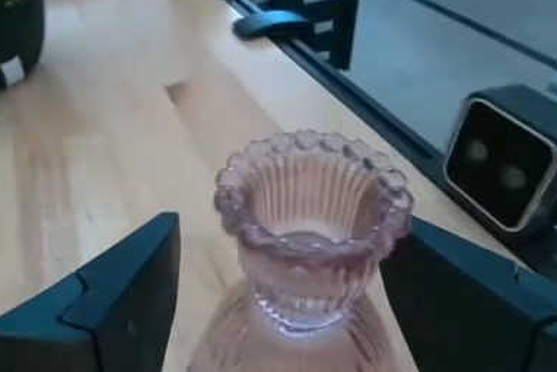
gripper line-up move for the vase near (311,202) ... right: 0.009 m, then up: 0.005 m
